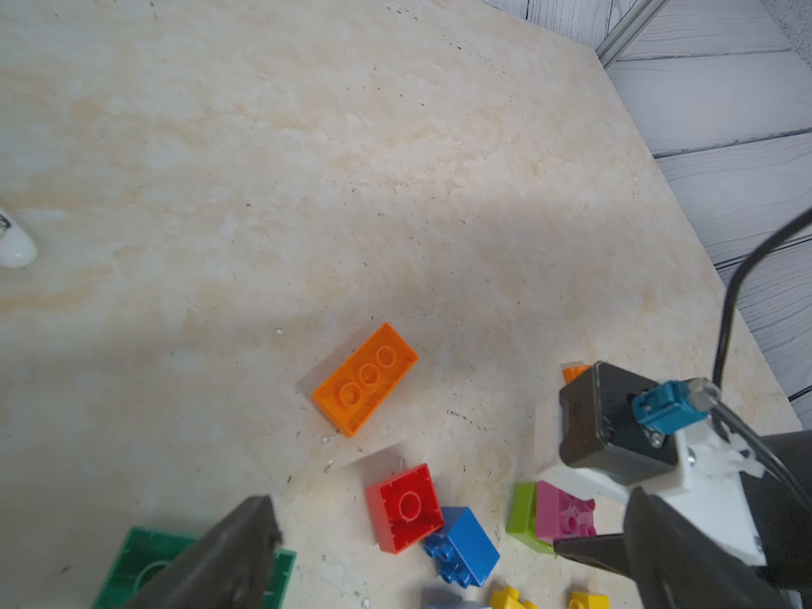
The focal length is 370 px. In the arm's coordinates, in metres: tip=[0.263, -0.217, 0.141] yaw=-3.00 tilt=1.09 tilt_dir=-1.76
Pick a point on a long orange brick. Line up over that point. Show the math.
Long orange brick: pixel (365, 378)
Going straight down, the gripper lands at: (310, 517)
Offset right in the picture ≈ 0.020 m
Offset up in the picture ≈ 0.067 m
Picture right, in the arm's axes = (cos(yaw), sin(yaw)) = (cos(-3.00), sin(-3.00)) = (-0.990, -0.141)
Picture up, in the arm's axes = (-sin(yaw), cos(yaw)) = (0.141, -0.990)
Move = offset right · picture right + offset up · picture up = 0.020 · (-0.990, -0.141) + 0.067 · (0.141, -0.990) = (-0.010, -0.069) m
New position = tip + move = (0.263, -0.217) + (-0.010, -0.069) = (0.253, -0.286) m
Distance to move = √((-0.010)² + (-0.069)²) = 0.070 m
Lined up before moving (within 0.02 m)? 0.070 ≥ 0.02, so no
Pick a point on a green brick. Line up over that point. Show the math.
Green brick: pixel (137, 558)
Going straight down, the gripper lands at: (310, 517)
Offset right in the picture ≈ -0.067 m
Offset up in the picture ≈ -0.014 m
Picture right, in the arm's axes = (cos(yaw), sin(yaw)) = (cos(-3.00), sin(-3.00)) = (-0.990, -0.141)
Picture up, in the arm's axes = (-sin(yaw), cos(yaw)) = (0.141, -0.990)
Move = offset right · picture right + offset up · picture up = -0.067 · (-0.990, -0.141) + (-0.014) · (0.141, -0.990) = (0.064, 0.023) m
New position = tip + move = (0.263, -0.217) + (0.064, 0.023) = (0.327, -0.194) m
Distance to move = √(0.064² + 0.023²) = 0.068 m
Lined up before moving (within 0.02 m)? 0.068 ≥ 0.02, so no
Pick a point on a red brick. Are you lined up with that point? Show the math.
Red brick: pixel (406, 504)
Going straight down, the gripper lands at: (310, 517)
Offset right in the picture ≈ 0.045 m
Offset up in the picture ≈ 0.005 m
Picture right, in the arm's axes = (cos(yaw), sin(yaw)) = (cos(-3.00), sin(-3.00)) = (-0.990, -0.141)
Picture up, in the arm's axes = (-sin(yaw), cos(yaw)) = (0.141, -0.990)
Move = offset right · picture right + offset up · picture up = 0.045 · (-0.990, -0.141) + 0.005 · (0.141, -0.990) = (-0.044, -0.011) m
New position = tip + move = (0.263, -0.217) + (-0.044, -0.011) = (0.219, -0.228) m
Distance to move = √((-0.044)² + (-0.011)²) = 0.045 m
Lined up (within 0.02 m)? 0.045 ≥ 0.02, so no
